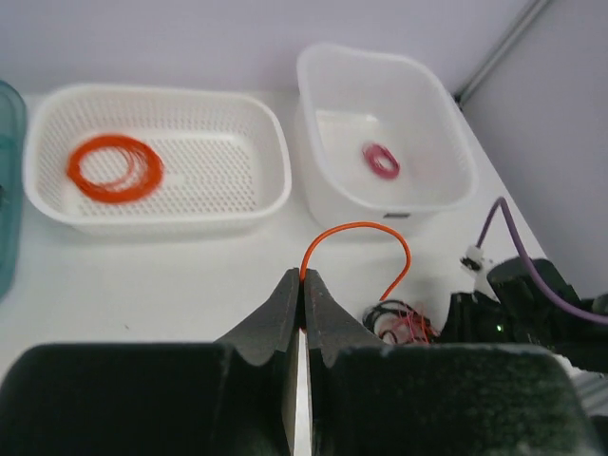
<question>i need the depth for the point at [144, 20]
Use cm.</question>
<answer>56.6 cm.</answer>
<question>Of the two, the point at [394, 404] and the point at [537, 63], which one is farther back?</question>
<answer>The point at [537, 63] is further.</answer>
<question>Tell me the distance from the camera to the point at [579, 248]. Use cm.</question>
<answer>78.4 cm or so.</answer>
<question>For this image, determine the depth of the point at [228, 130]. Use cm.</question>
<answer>67.7 cm or so.</answer>
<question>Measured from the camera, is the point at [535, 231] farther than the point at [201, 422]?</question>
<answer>yes</answer>
